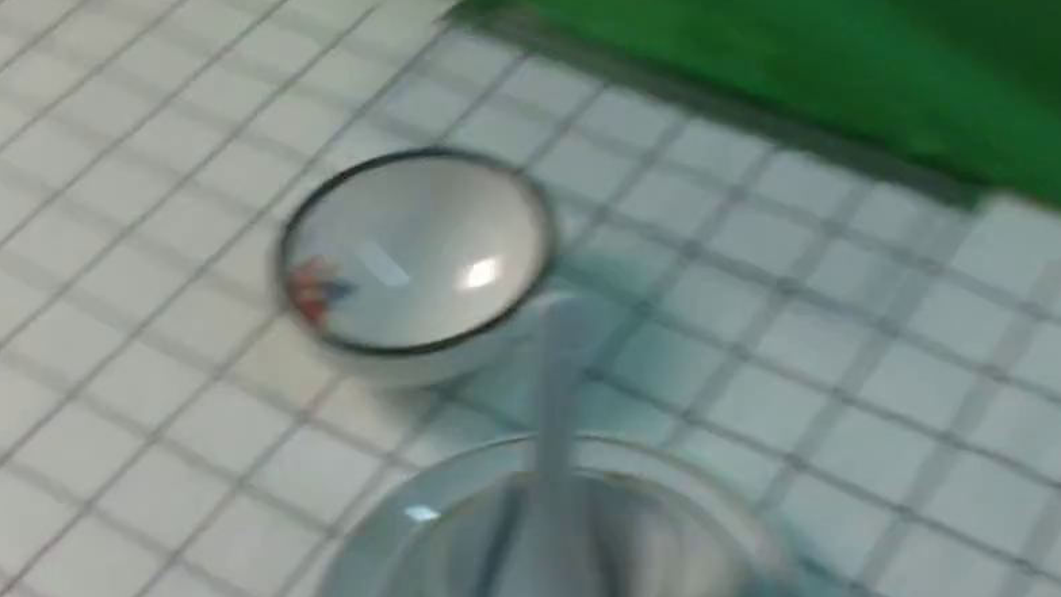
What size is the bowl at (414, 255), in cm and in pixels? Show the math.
True size ≈ 11.6 cm
Edge pixels: (276, 267), (548, 267)
Size in pixels = 548 - 276 = 272 px
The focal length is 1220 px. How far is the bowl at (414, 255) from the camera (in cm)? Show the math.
Distance from the camera = focal length · true size / size in pixels = 1220 · 11.6 / 272 = 52.0 cm
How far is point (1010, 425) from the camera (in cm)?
50.4
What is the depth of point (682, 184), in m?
0.592
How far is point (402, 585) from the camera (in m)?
0.433
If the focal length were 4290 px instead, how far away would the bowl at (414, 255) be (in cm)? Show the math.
Distance from the camera = focal length · true size / size in pixels = 4290 · 11.6 / 272 = 183.0 cm
